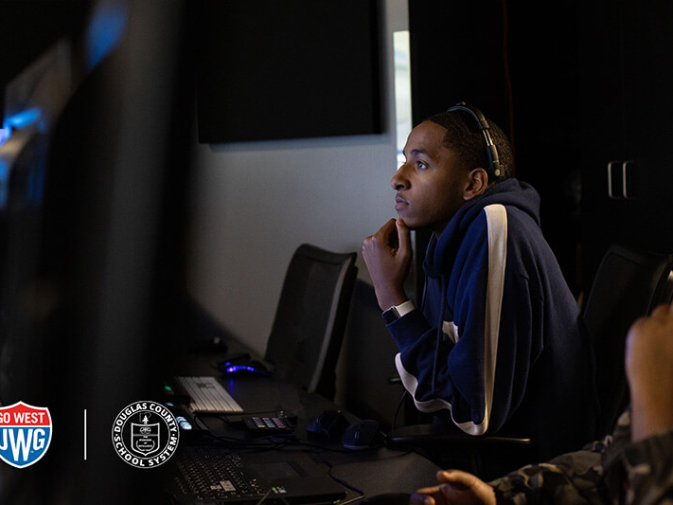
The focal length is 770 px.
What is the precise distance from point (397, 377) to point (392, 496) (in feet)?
3.32

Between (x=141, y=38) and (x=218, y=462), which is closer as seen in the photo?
(x=141, y=38)

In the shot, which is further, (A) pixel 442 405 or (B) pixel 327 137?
(B) pixel 327 137

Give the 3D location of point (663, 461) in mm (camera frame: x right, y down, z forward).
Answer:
(260, 167, 615)

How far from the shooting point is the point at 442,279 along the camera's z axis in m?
1.37

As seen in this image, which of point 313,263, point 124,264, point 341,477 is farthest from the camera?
point 313,263

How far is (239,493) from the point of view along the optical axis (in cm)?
101

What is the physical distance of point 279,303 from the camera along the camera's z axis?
2269 millimetres

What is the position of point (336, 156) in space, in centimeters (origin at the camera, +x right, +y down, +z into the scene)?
(0, -28, 225)

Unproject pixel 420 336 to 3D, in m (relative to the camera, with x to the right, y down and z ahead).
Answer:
(0.14, 0.14, 1.29)

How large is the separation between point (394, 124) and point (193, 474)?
132 centimetres

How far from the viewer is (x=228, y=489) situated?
40.2 inches

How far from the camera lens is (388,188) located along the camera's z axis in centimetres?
218

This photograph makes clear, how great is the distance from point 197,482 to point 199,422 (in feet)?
1.18

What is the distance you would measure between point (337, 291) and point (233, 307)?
1.95ft

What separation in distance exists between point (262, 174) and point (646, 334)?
5.83 ft

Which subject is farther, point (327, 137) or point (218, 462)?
point (327, 137)

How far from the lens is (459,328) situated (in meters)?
1.25

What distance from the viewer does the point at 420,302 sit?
213cm

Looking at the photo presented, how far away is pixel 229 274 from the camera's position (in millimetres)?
2383

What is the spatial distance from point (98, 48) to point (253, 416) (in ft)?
3.49

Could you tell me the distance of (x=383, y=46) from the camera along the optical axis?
2.17 m

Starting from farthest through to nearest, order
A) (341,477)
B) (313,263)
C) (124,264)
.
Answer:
(313,263)
(341,477)
(124,264)
